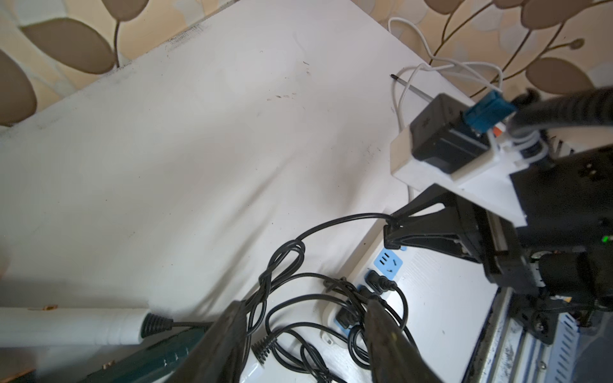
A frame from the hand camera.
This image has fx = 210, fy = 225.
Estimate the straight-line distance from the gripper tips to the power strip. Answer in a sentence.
Measured from the fingertips, the power strip is 9.4 inches away.

